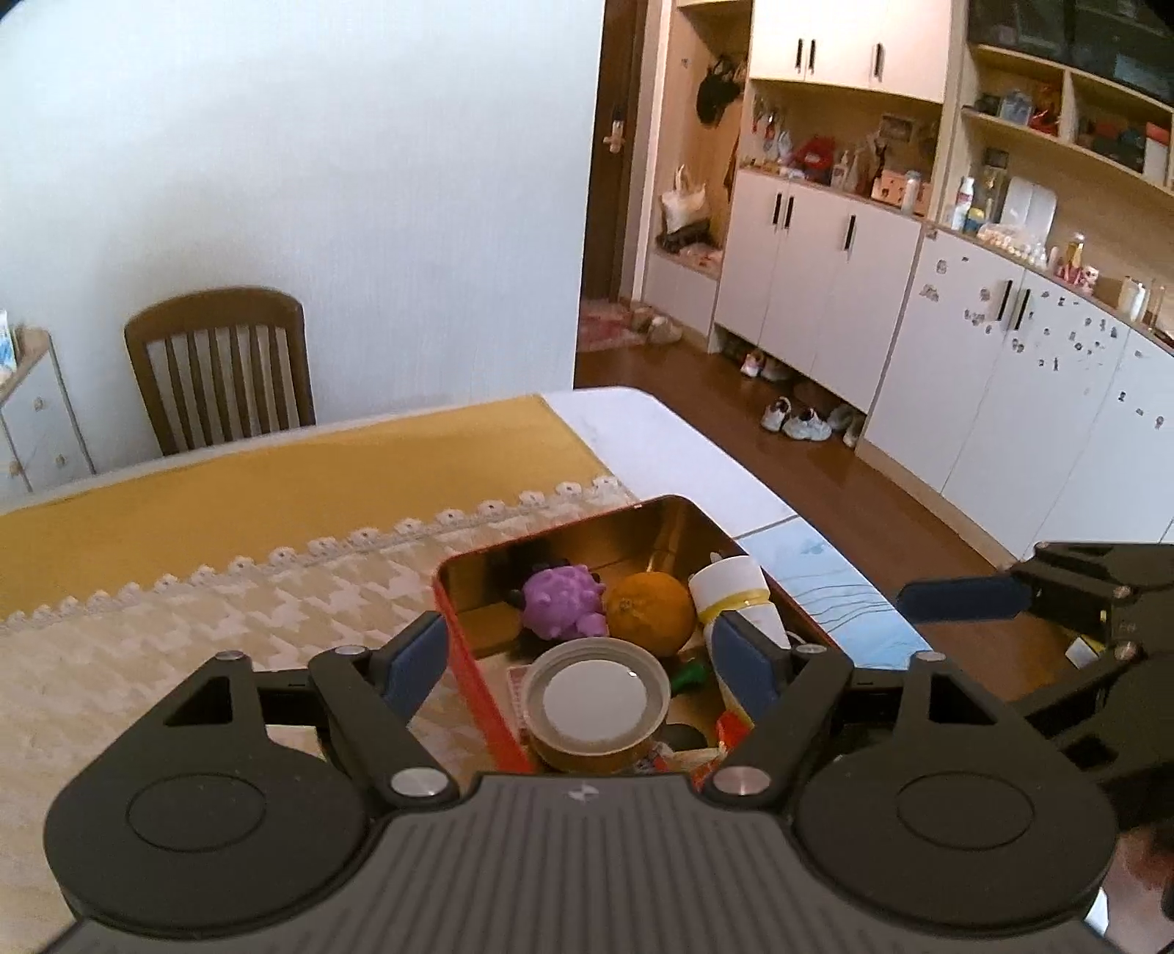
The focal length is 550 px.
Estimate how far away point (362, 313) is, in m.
1.091
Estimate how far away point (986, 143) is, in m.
1.292
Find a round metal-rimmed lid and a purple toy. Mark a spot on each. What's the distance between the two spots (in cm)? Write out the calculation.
Round metal-rimmed lid: pixel (596, 693), depth ≈ 26.7 cm
Purple toy: pixel (560, 597), depth ≈ 30.8 cm
Offset in the image plane ≈ 4.7 cm
Depth offset = 30.8 − 26.7 = 4.1 cm
Distance = √(offset in the image plane² + depth offset²) = √(4.7² + 4.1²) = 6.2 cm
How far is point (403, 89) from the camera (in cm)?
84.3
